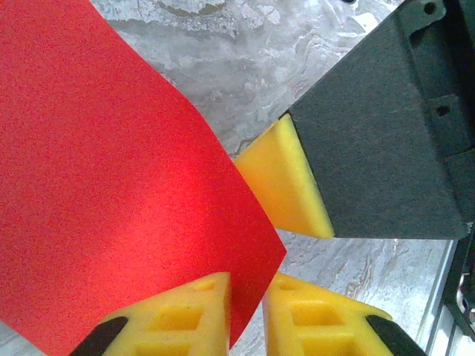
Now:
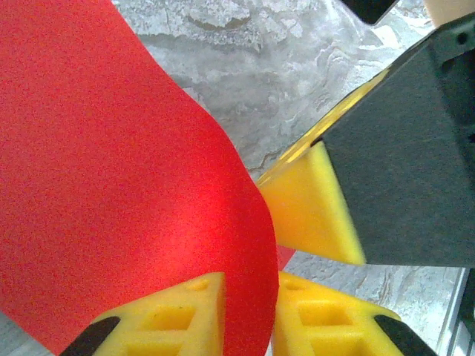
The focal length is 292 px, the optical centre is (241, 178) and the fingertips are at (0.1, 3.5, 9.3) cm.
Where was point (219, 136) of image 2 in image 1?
[196, 119]
